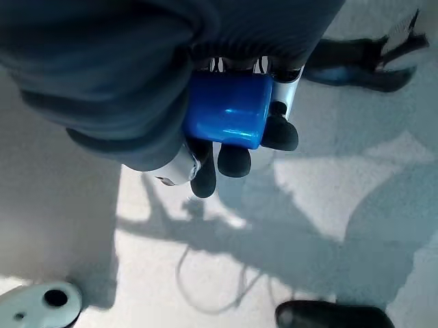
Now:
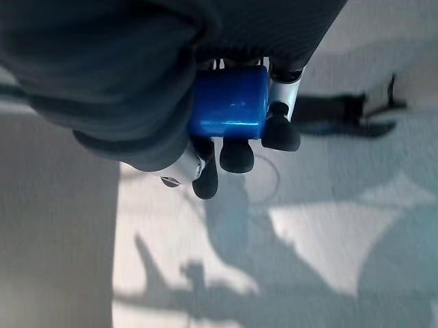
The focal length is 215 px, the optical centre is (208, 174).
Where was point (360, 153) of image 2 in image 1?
[370, 106]
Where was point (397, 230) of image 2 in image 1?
[391, 184]
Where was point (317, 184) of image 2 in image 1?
[322, 134]
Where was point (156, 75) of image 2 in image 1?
on the gripper
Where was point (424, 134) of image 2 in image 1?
[436, 94]
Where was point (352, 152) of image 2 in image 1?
[362, 104]
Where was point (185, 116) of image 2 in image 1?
on the gripper
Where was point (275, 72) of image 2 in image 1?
on the gripper
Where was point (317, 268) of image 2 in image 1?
[309, 212]
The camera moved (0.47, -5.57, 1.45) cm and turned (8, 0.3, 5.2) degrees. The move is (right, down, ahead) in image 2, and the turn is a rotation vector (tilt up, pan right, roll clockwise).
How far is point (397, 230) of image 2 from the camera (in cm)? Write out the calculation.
Same point in image 1: (391, 184)
Lens distortion: small
Without the rotation = (391, 184) rotated by (-8, -0.3, -5.2) degrees = (393, 197)
Parallax in y = 197 - 230 = -33 px
Pixels from centre = 197 - 174 = 23 px
Depth = (focal length * move down - pixels from centre * move ahead) / parallax = (215 * (-5.57) - 23 * 1.45) / (-33) = (-1197.55 - 33.35) / (-33) = -1230.9 / (-33) = 37.3 cm
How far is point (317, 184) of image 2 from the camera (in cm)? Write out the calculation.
Same point in image 1: (322, 134)
Lens distortion: small
Without the rotation = (322, 134) rotated by (-8, -0.3, -5.2) degrees = (316, 155)
Parallax in y = 155 - 184 = -29 px
Pixels from centre = 155 - 174 = -19 px
Depth = (focal length * move down - pixels from centre * move ahead) / parallax = (215 * (-5.57) - (-19) * 1.45) / (-29) = (-1197.55 - (-27.55)) / (-29) = -1170 / (-29) = 40.3 cm
